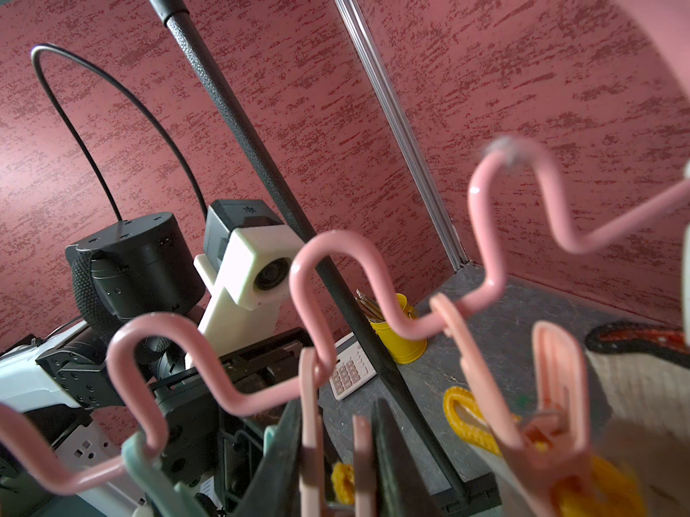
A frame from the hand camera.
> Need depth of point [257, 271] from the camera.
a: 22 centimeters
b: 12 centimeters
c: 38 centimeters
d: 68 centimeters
b
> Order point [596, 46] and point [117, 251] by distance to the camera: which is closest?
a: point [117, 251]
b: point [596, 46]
a
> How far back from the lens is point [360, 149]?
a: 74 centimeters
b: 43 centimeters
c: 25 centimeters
a
